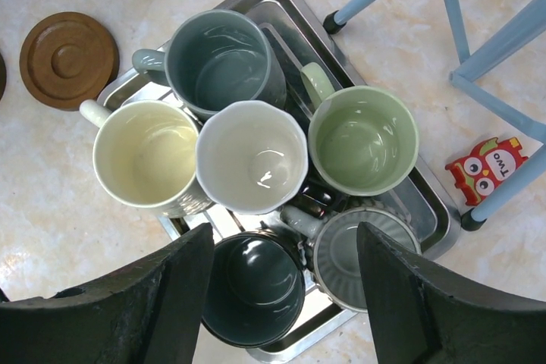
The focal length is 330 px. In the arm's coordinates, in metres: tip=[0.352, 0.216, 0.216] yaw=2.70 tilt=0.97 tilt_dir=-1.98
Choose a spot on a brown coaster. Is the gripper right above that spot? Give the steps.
Brown coaster: at (69, 62)
Spot straight below the gripper: (293, 223)
Gap right in the picture ≈ -0.256 m
Gap up in the picture ≈ 0.175 m
Picture right, in the arm's axes = (cos(yaw), sin(yaw)) = (cos(2.70), sin(2.70)) = (-0.904, 0.427)
Picture up, in the arm's axes = (-sin(yaw), cos(yaw)) = (-0.427, -0.904)
Move = gap right · picture right + gap up · picture up = -0.256 · (-0.904, 0.427) + 0.175 · (-0.427, -0.904) = (0.157, -0.268) m
New position = tip + move = (0.352, 0.216) + (0.157, -0.268) = (0.509, -0.052) m
Length of the move = √(0.157² + (-0.268)²) = 0.311 m
Lined up (within 0.02 m)? 0.311 ≥ 0.02, so no
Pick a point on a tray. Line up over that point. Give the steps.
Tray: at (303, 45)
Spot straight below the gripper: (293, 223)
Gap right in the picture ≈ 0.007 m
Gap up in the picture ≈ 0.191 m
Picture right, in the arm's axes = (cos(yaw), sin(yaw)) = (cos(2.70), sin(2.70)) = (-0.904, 0.427)
Picture up, in the arm's axes = (-sin(yaw), cos(yaw)) = (-0.427, -0.904)
Move = gap right · picture right + gap up · picture up = 0.007 · (-0.904, 0.427) + 0.191 · (-0.427, -0.904) = (-0.088, -0.170) m
New position = tip + move = (0.352, 0.216) + (-0.088, -0.170) = (0.264, 0.046) m
Length of the move = √((-0.088)² + (-0.170)²) = 0.191 m
Lined up before the move (within 0.02 m)? 0.191 ≥ 0.02, so no
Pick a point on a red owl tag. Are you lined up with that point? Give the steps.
Red owl tag: at (481, 170)
Spot straight below the gripper: (293, 223)
Gap right in the picture ≈ 0.183 m
Gap up in the picture ≈ 0.052 m
Picture right, in the arm's axes = (cos(yaw), sin(yaw)) = (cos(2.70), sin(2.70)) = (-0.904, 0.427)
Picture up, in the arm's axes = (-sin(yaw), cos(yaw)) = (-0.427, -0.904)
Move = gap right · picture right + gap up · picture up = 0.183 · (-0.904, 0.427) + 0.052 · (-0.427, -0.904) = (-0.188, 0.031) m
New position = tip + move = (0.352, 0.216) + (-0.188, 0.031) = (0.164, 0.247) m
Length of the move = √((-0.188)² + 0.031²) = 0.191 m
Lined up (within 0.02 m)? 0.191 ≥ 0.02, so no
